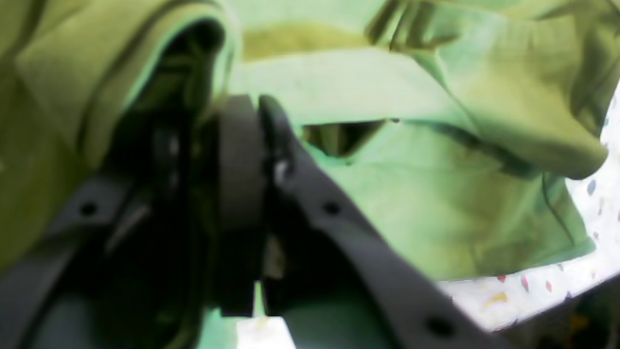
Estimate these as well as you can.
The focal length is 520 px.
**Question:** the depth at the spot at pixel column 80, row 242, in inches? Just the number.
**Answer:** 2.9

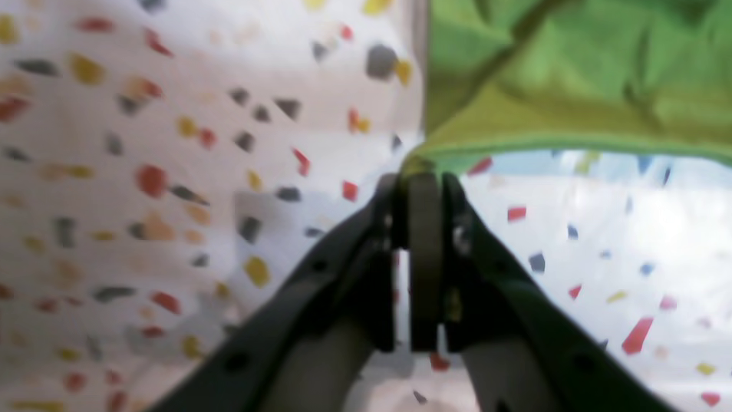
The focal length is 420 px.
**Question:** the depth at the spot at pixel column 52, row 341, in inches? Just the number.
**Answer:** 8.7

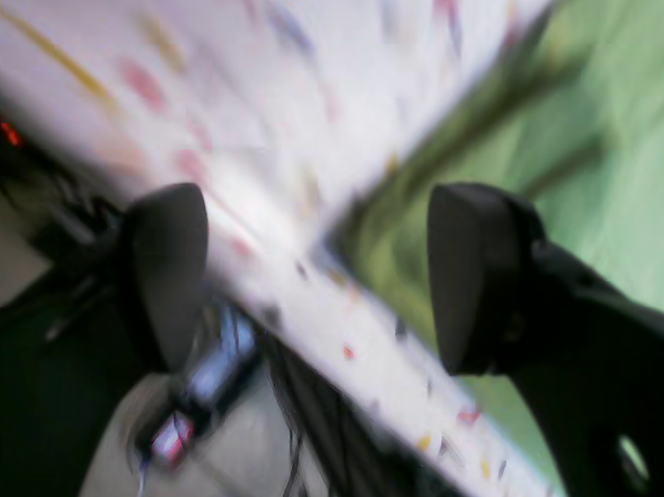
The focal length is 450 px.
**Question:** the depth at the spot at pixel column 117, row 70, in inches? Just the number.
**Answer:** 5.1

